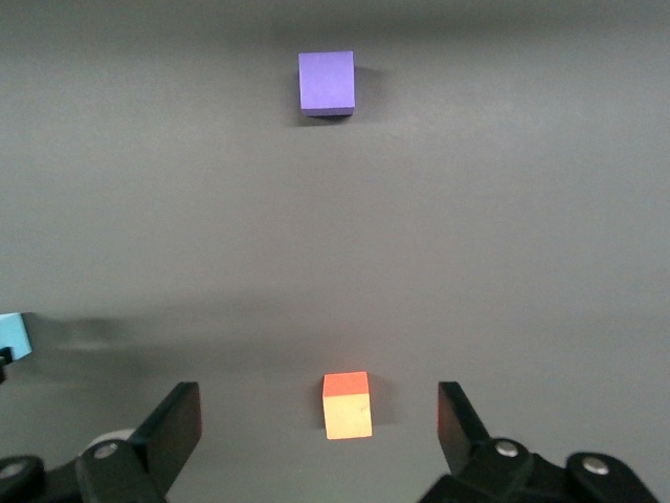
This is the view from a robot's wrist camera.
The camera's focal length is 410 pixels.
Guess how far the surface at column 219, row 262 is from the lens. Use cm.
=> Roughly 55.4 cm
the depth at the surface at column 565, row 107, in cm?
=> Roughly 51.4 cm
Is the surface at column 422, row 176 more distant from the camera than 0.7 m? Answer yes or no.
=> No
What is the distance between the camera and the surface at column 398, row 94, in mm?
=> Roughly 514 mm
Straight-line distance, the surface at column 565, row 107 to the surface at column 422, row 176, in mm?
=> Roughly 201 mm
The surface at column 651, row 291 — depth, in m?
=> Roughly 0.555 m
